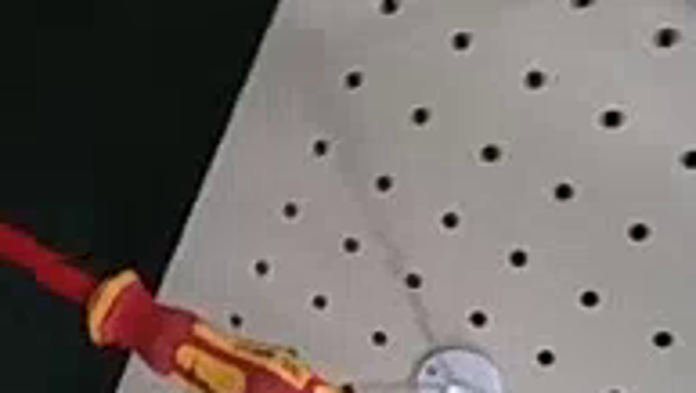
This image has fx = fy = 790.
Give the depth of pixel (459, 265) relative to the camera. (in millimetres)
~311 millimeters
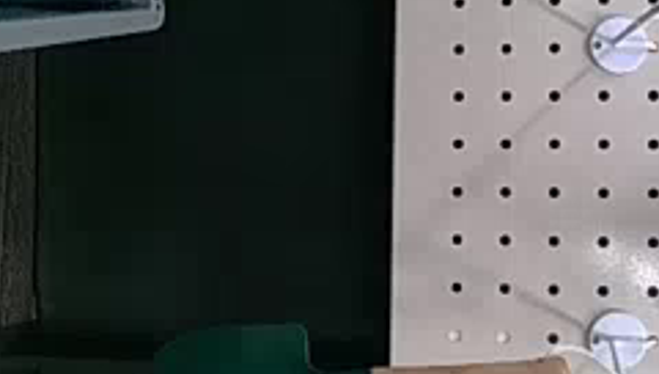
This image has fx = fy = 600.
Give the depth of pixel (251, 166) relative to the camera. (in millimetres)
~412 millimeters
